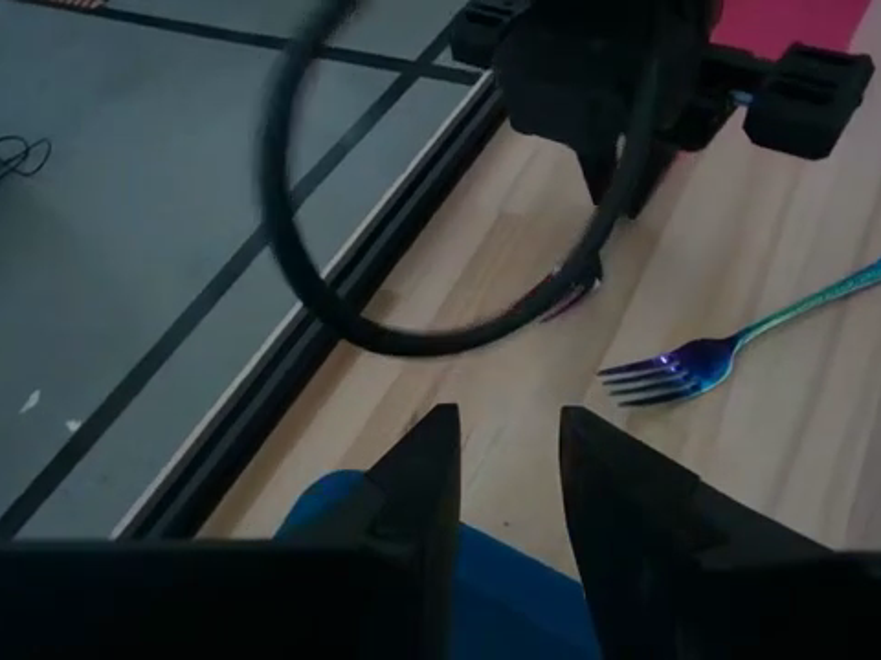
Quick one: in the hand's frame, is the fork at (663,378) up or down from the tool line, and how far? down: 0.055 meters
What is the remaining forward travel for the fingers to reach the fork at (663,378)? 0.151 meters
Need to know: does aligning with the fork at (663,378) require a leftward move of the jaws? no
